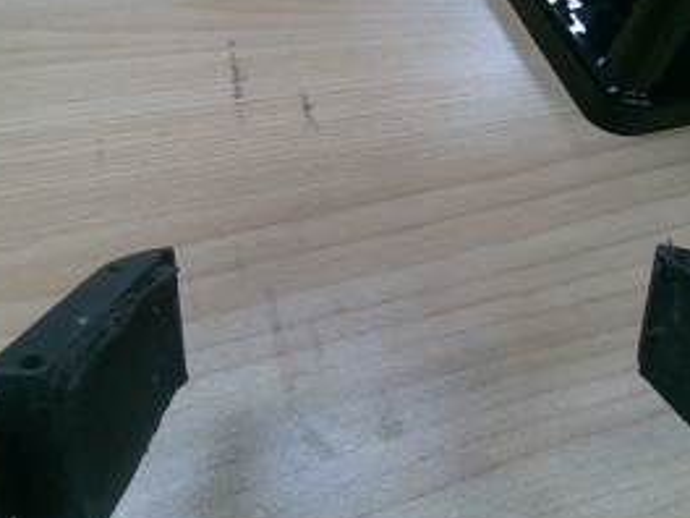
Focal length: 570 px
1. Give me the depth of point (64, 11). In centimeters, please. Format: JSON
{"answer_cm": 20.1}
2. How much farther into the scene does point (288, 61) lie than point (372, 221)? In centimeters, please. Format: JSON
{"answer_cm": 3.4}
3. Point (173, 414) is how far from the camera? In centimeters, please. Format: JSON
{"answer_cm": 12.6}
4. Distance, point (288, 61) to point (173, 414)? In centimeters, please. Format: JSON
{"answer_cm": 12.0}
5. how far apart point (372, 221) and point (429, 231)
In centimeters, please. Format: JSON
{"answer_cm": 1.6}
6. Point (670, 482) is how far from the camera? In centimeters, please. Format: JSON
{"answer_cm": 12.0}
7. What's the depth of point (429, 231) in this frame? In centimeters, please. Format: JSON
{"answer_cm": 15.3}
